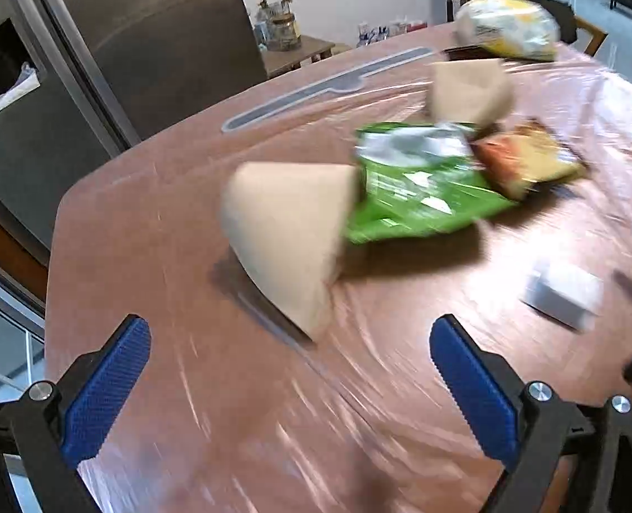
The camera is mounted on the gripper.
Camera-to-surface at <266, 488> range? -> roughly 13 cm
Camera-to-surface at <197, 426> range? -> roughly 15 cm
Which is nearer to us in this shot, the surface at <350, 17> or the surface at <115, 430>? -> the surface at <115, 430>
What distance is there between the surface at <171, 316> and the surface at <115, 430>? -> roughly 8 cm
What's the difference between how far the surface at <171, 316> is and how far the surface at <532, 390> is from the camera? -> roughly 12 cm
